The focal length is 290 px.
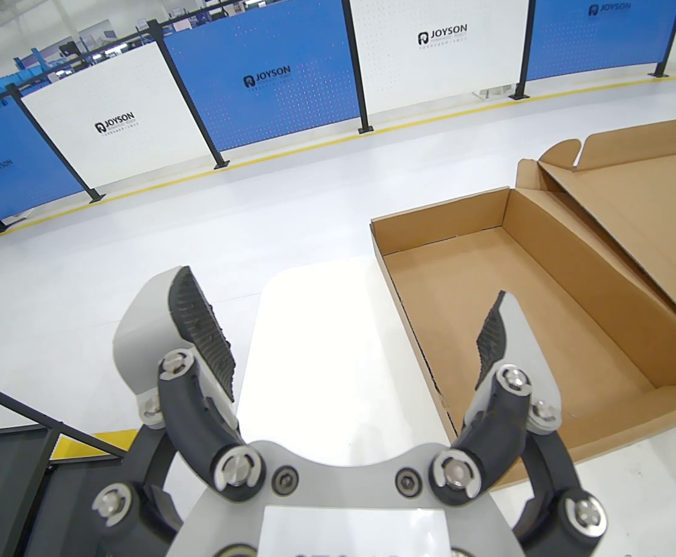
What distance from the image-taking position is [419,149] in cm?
214.1

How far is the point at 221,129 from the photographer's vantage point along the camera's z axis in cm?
253.4

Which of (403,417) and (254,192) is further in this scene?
(254,192)

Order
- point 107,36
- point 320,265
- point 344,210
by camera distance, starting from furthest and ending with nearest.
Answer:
point 107,36 → point 344,210 → point 320,265

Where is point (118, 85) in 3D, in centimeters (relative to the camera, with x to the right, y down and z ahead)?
(-174.4, -152.9, 218.0)

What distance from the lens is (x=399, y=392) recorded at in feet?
0.967

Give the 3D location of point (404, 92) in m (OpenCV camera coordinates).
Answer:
(0.569, -1.583, 2.418)

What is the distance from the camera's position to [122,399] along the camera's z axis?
1.162 meters

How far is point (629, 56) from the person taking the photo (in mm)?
2222

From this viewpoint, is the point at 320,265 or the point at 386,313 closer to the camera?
the point at 386,313

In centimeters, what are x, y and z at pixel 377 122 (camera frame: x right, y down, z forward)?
(35.7, -142.1, 260.3)

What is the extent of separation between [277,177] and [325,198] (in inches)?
23.21

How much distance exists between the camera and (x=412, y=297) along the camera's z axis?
373mm

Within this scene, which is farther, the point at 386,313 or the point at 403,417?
the point at 386,313

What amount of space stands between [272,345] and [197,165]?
2870 mm

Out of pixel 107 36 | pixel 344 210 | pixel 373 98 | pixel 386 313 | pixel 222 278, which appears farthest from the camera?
pixel 107 36

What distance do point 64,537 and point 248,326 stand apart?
0.846 m

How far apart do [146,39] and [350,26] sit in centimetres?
158.8

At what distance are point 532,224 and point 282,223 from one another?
1.572 m

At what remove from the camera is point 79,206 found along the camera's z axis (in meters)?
2.651

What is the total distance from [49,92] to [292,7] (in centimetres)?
201.1

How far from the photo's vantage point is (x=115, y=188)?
8.680ft

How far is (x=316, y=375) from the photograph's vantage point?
1.064ft
